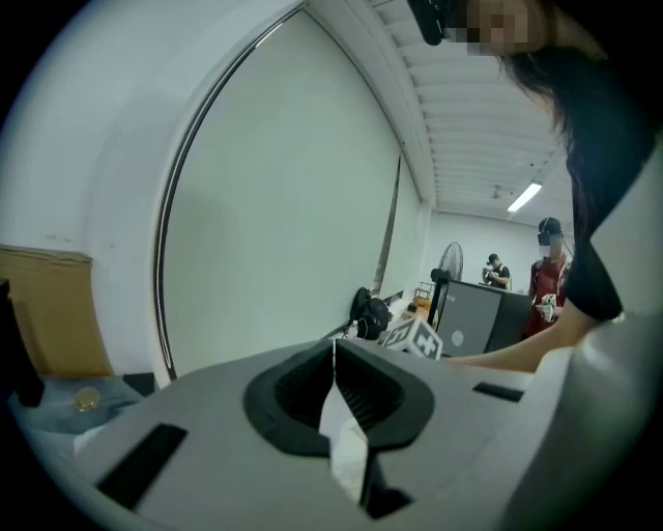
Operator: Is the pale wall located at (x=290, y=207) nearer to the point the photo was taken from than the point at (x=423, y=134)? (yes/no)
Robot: Yes.
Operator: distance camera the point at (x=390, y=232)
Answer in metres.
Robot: The camera is 1.601 m from the point at (x=390, y=232).
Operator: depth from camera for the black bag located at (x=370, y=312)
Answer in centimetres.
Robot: About 127.7 cm.
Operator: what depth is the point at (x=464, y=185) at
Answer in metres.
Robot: Roughly 2.115 m.
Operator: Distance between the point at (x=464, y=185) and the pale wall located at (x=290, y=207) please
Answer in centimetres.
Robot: Estimated: 319.4 cm.
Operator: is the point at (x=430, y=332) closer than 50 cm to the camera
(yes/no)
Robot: Yes.
